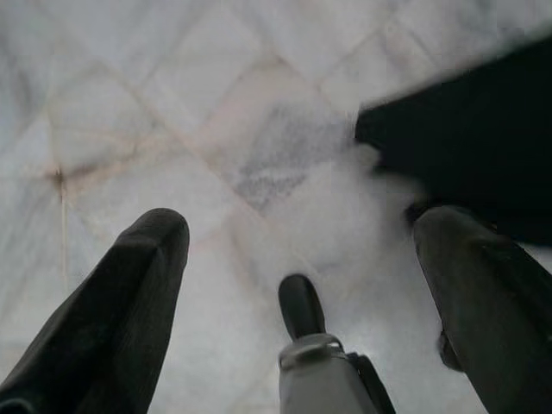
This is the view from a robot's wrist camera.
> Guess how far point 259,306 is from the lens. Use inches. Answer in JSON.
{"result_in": 25.0}
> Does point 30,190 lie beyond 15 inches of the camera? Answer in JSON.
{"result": true}
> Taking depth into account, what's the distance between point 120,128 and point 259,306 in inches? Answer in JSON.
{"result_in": 16.9}
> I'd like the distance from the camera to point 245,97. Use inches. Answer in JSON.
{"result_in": 26.2}
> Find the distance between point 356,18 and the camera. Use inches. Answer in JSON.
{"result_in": 26.4}
